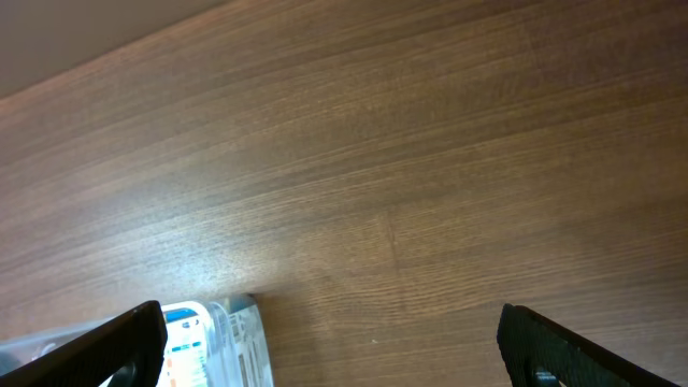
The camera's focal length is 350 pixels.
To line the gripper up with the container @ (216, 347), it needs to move 9.7 centimetres to the left.
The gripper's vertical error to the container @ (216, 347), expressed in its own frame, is 15.0 centimetres down.
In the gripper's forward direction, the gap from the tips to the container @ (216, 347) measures 12.2 centimetres.
